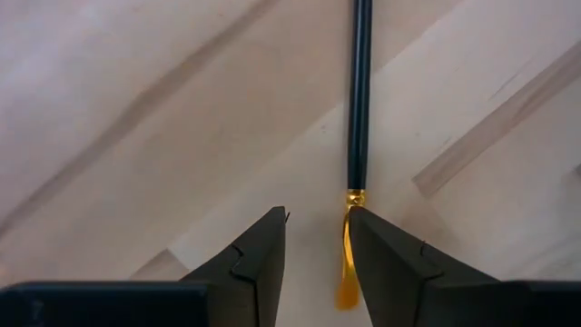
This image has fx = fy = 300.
offset from gripper axis to the brush at [358, 100] = 2 centimeters right, then 4 centimeters up
